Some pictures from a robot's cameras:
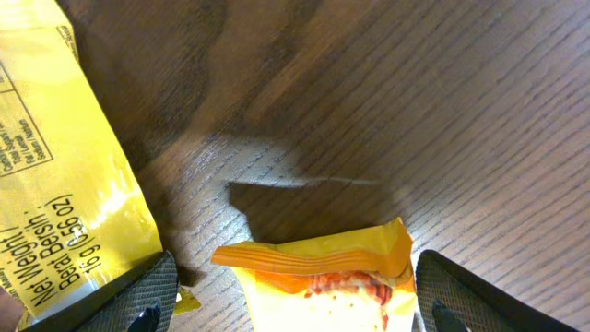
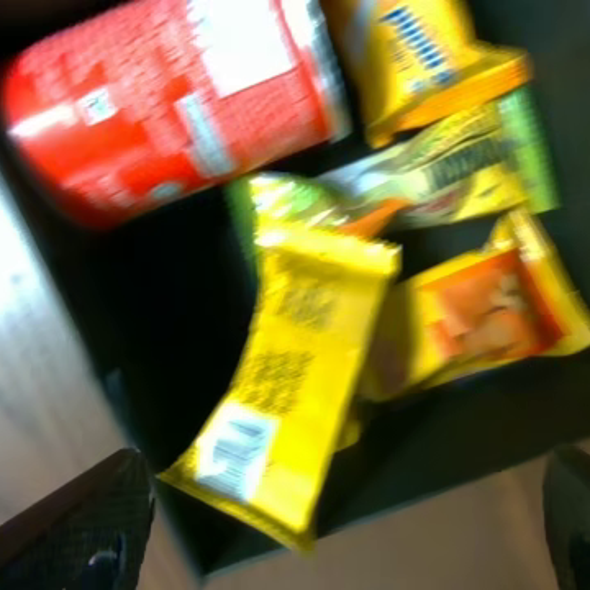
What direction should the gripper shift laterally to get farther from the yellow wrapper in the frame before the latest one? right
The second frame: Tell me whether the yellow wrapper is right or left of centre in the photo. right
